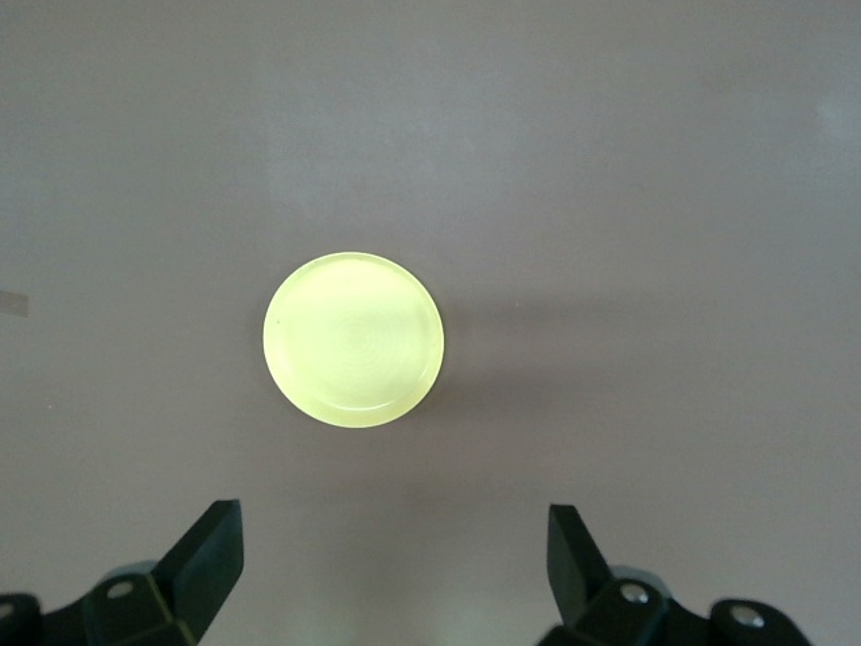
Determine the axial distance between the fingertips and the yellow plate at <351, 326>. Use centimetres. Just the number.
38.5
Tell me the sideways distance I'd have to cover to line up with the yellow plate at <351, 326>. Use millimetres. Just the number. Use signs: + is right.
-71
